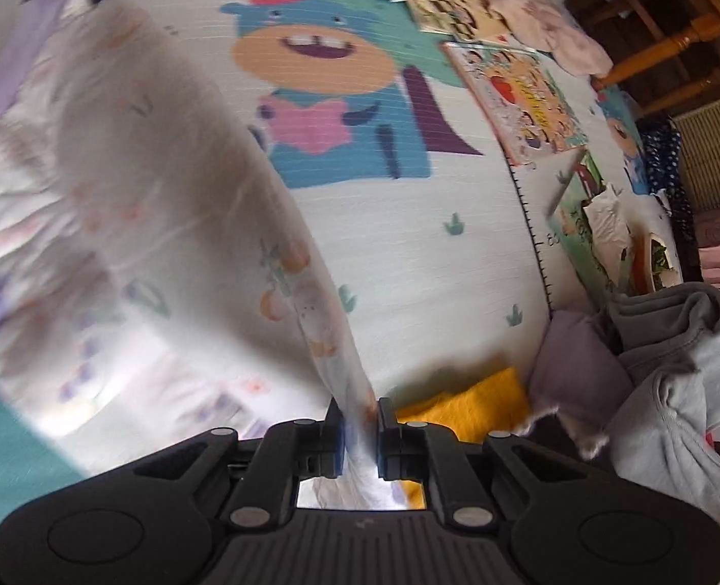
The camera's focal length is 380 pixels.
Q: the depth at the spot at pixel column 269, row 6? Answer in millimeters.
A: 291 mm
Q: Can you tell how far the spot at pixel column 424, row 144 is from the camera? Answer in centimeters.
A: 32.7 cm
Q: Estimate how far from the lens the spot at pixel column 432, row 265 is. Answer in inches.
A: 11.9 in
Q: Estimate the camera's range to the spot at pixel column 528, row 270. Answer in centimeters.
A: 35.5 cm
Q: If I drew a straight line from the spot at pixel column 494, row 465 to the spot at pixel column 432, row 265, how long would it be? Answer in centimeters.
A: 23.7 cm
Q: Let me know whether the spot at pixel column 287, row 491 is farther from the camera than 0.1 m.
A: No
